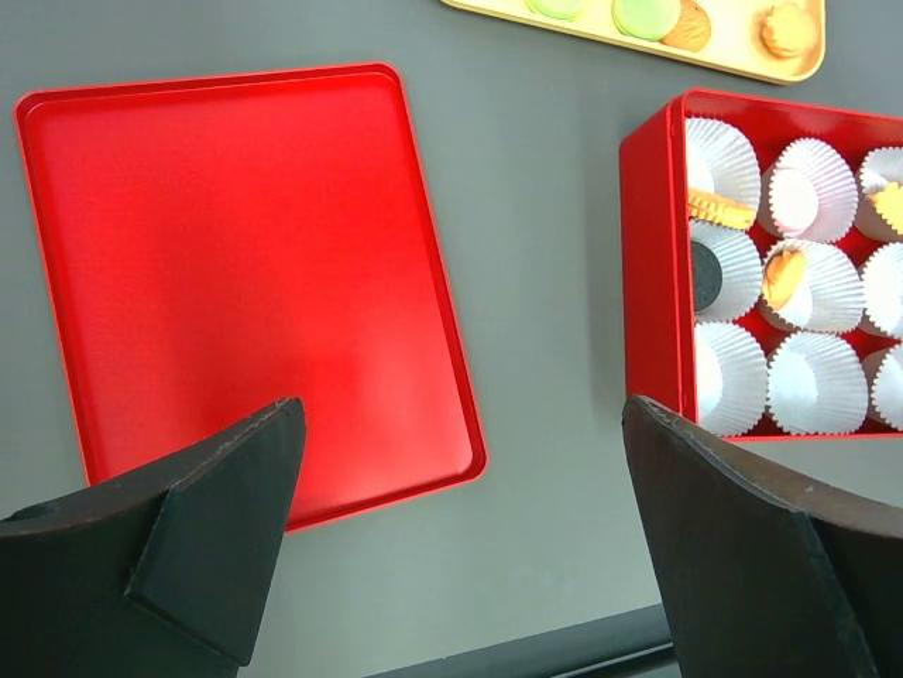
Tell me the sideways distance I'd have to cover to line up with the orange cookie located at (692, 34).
Looks like 15.7 centimetres right.
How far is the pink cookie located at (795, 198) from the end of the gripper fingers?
It measures 34.8 centimetres.
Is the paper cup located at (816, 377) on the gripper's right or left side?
I'm going with right.
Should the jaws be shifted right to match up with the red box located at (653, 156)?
yep
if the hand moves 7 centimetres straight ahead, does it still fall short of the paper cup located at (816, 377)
yep
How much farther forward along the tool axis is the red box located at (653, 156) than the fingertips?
Roughly 21.3 centimetres ahead of the tips.
